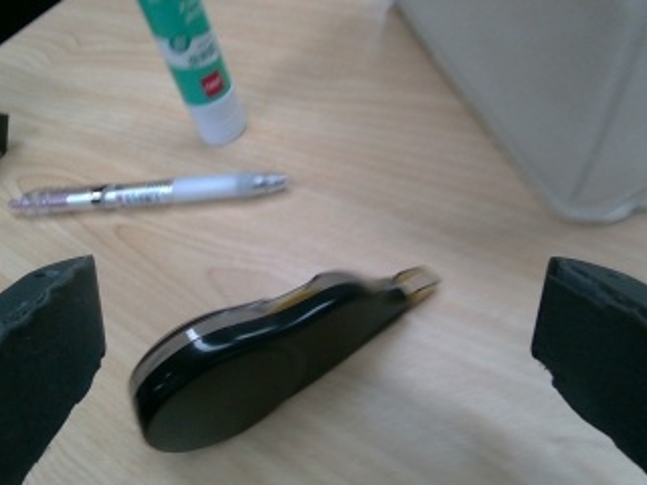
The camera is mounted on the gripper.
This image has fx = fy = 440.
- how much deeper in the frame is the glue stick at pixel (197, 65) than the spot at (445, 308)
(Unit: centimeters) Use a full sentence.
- The glue stick at pixel (197, 65) is more remote from the camera than the spot at (445, 308) by 3.2 centimetres.
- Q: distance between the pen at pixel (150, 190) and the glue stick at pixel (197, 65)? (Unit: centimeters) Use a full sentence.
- The straight-line distance between the pen at pixel (150, 190) and the glue stick at pixel (197, 65) is 5.9 centimetres.
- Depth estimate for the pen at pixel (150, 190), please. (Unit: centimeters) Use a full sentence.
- The camera sees the pen at pixel (150, 190) at a depth of 19.6 centimetres.
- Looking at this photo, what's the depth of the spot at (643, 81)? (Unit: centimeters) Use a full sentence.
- The estimated depth of the spot at (643, 81) from the camera is 11.3 centimetres.
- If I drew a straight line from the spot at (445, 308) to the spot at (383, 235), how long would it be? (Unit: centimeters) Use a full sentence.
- The straight-line distance between the spot at (445, 308) and the spot at (383, 235) is 3.7 centimetres.
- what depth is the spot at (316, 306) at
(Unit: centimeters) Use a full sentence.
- In this image, the depth of the spot at (316, 306) is roughly 12.1 centimetres.
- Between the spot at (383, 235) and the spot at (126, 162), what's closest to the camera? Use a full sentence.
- In the comparison between the spot at (383, 235) and the spot at (126, 162), the closer to the camera is the spot at (383, 235).
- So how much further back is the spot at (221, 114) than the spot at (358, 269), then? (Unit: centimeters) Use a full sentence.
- The difference in camera distance, the spot at (221, 114) minus the spot at (358, 269), is 4.0 centimetres.
